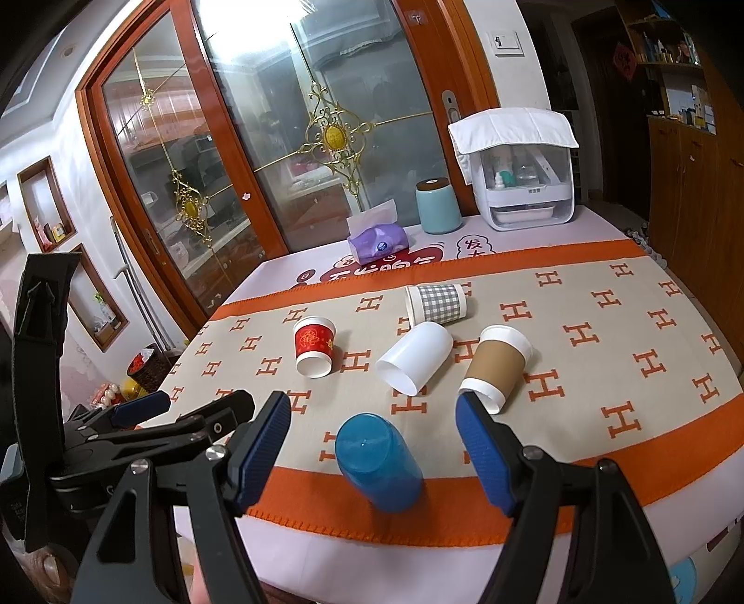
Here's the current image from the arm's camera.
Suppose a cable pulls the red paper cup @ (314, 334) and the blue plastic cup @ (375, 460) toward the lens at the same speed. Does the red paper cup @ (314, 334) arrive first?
no

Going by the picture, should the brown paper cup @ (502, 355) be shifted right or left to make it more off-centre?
right

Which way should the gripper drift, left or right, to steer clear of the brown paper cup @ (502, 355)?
left

